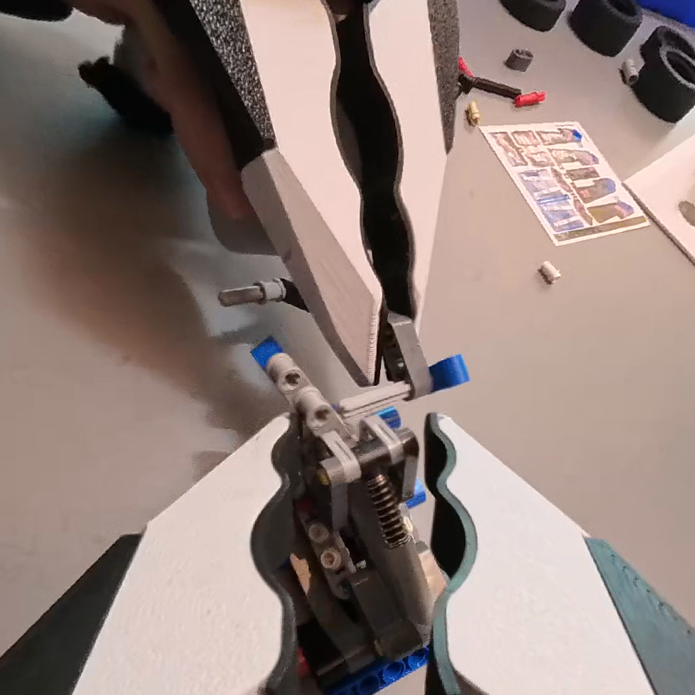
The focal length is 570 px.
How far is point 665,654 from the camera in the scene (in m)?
0.07

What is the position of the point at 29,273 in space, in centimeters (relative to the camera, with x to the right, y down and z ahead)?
(-9.9, -1.9, 19.1)

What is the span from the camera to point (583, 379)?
25.8 cm

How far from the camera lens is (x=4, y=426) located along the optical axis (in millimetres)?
161

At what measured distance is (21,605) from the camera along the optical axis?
13.6 centimetres

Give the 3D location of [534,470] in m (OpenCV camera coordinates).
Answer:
(0.074, 0.051, 0.218)

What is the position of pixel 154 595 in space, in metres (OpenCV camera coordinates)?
(-0.028, 0.036, 0.076)

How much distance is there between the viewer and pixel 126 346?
18.8 centimetres

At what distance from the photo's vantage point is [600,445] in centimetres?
23.9

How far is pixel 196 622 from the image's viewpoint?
0.07 m

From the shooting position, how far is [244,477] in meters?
0.10

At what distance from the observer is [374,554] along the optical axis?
0.443 feet
